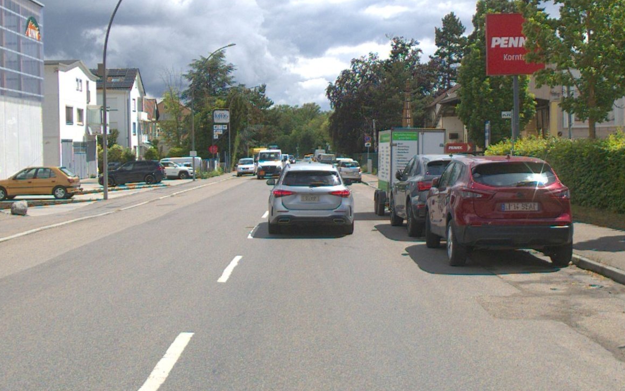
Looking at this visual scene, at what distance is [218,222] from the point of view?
22.4 meters

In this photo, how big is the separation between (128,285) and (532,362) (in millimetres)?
5960

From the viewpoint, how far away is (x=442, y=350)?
24.0ft

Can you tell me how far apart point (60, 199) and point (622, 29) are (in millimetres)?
25570

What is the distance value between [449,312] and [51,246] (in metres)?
10.6

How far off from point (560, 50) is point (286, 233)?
8.51 m

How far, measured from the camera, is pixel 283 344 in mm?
7564

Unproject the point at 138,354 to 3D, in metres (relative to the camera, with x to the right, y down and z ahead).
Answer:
(-1.40, 1.21, 7.05)

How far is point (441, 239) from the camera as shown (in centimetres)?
1585

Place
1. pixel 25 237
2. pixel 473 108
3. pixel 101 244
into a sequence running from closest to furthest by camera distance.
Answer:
pixel 101 244 → pixel 25 237 → pixel 473 108

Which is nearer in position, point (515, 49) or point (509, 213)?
point (509, 213)

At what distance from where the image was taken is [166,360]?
6985 millimetres

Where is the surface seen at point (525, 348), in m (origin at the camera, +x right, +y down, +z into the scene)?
(1.80, 1.23, 7.38)

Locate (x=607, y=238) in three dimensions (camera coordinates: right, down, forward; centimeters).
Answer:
(525, 73, 1542)

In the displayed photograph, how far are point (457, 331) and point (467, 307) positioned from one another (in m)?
1.45

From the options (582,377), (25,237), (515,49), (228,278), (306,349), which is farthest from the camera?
(515,49)

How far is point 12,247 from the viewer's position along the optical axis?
1748 centimetres

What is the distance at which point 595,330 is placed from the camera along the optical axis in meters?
8.21

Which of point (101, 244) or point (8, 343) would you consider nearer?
point (8, 343)

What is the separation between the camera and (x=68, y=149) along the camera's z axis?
73977mm

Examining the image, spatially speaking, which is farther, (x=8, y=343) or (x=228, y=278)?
(x=228, y=278)

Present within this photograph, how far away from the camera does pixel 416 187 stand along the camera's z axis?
57.5ft

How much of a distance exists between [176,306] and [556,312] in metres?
4.07
